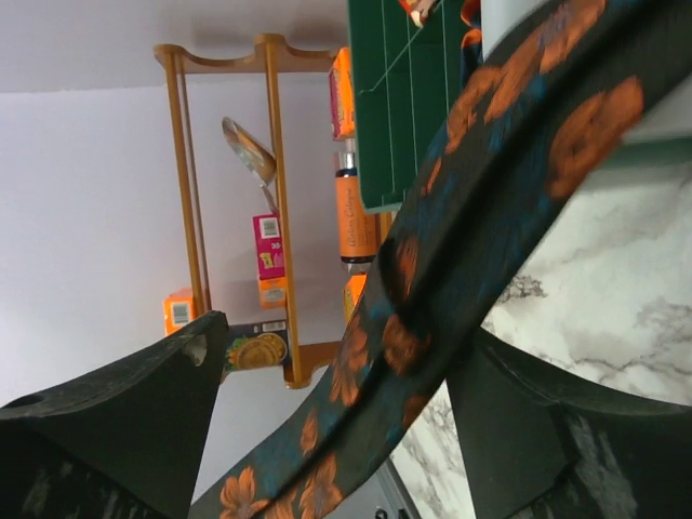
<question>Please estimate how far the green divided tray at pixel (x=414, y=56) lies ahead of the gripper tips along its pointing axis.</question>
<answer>224 mm.</answer>
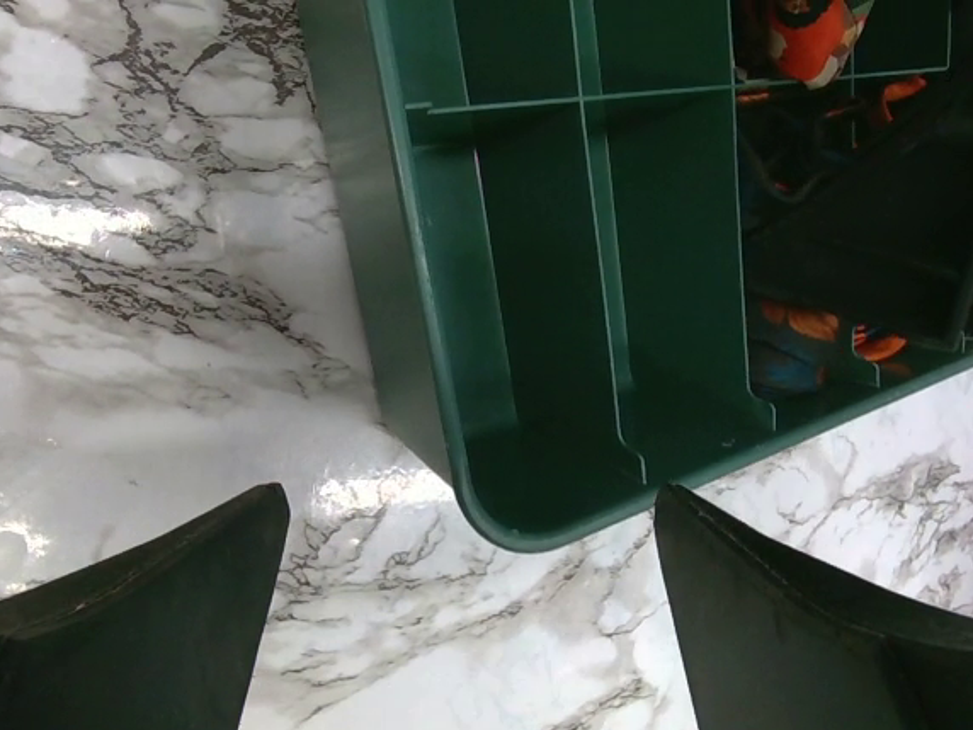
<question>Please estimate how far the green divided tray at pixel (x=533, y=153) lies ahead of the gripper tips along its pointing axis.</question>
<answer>115 mm.</answer>
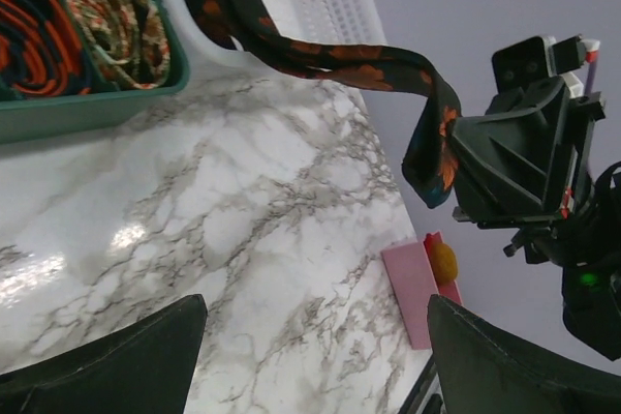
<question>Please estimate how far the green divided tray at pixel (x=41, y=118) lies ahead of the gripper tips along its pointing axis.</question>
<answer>140 mm.</answer>
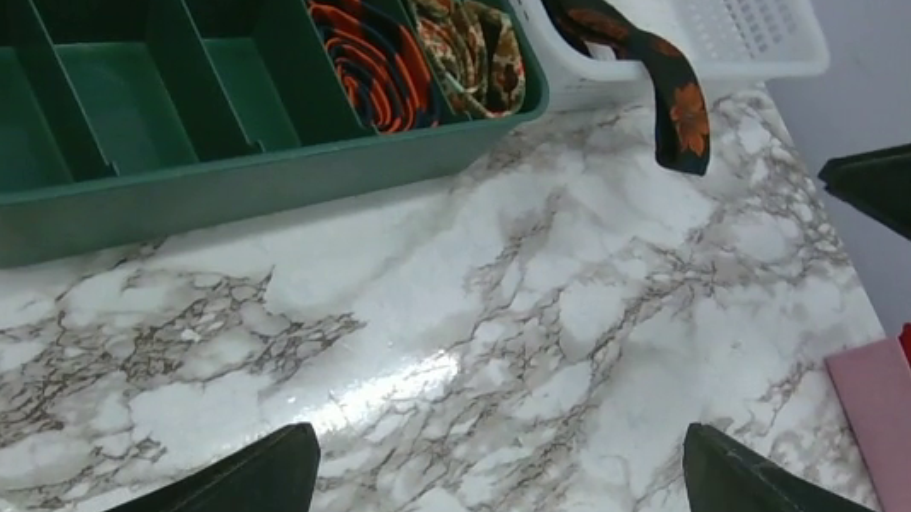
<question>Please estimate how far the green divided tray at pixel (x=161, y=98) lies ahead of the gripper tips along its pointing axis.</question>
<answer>244 mm.</answer>
